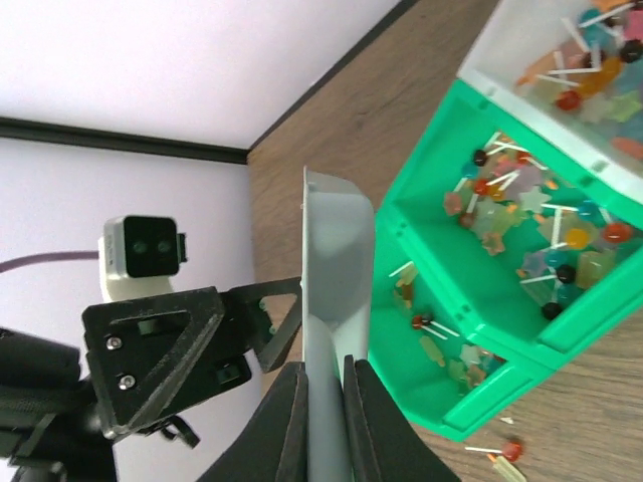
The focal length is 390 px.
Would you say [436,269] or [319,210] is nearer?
[319,210]

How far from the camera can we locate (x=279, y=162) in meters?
0.713

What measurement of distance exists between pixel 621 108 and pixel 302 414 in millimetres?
302

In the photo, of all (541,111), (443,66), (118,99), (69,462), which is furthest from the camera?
(118,99)

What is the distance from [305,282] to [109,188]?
753 mm

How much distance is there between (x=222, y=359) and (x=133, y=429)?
80 millimetres

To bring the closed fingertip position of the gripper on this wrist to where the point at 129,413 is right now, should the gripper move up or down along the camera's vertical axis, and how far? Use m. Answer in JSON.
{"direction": "down", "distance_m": 0.048}

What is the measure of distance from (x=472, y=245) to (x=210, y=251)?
0.610m

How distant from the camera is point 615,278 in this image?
0.230 metres

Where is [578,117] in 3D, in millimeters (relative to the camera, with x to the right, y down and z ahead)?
(186, -88, 279)

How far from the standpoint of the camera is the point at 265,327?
0.280 m

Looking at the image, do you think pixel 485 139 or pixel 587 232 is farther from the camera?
pixel 485 139

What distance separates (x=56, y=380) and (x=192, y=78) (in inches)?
19.21

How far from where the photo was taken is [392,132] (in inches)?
18.20

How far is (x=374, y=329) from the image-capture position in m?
0.393

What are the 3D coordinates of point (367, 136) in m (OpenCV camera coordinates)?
(0.061, -0.135, 0.503)

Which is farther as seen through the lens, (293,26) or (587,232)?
(293,26)

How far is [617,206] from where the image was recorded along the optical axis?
0.673 ft

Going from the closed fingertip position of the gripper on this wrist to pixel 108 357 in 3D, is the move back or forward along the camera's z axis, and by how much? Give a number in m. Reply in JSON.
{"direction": "forward", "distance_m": 0.098}

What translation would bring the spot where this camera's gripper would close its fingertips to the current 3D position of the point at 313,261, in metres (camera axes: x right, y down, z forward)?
(-0.003, -0.028, 0.023)

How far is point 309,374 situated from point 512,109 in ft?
0.774

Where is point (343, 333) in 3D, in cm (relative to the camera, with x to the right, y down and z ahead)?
(0.7, 2.9, 12.4)

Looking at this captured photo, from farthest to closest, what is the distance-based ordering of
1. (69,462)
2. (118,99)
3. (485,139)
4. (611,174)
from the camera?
(118,99), (485,139), (69,462), (611,174)

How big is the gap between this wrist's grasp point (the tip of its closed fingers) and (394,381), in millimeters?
283

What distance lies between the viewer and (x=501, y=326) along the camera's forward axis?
26.7cm

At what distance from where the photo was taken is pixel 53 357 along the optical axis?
0.253 metres

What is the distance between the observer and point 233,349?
27.5 cm
